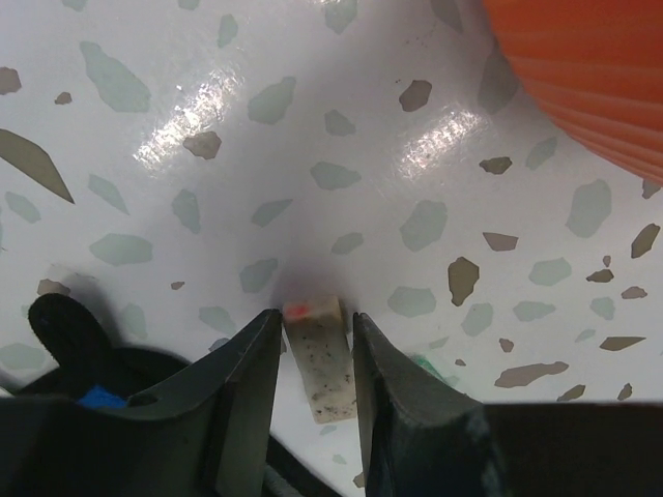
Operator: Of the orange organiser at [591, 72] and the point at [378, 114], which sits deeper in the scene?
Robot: It's the point at [378, 114].
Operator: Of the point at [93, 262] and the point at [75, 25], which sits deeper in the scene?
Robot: It's the point at [93, 262].
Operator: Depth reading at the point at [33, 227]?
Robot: Close to 13.2 centimetres.
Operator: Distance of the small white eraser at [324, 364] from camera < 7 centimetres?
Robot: nope
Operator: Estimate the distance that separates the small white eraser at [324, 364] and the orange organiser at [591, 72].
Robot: I get 11.8 centimetres.
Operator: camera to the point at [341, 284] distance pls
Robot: I'd estimate 14.8 centimetres.
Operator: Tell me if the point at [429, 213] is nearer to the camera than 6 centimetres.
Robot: nope
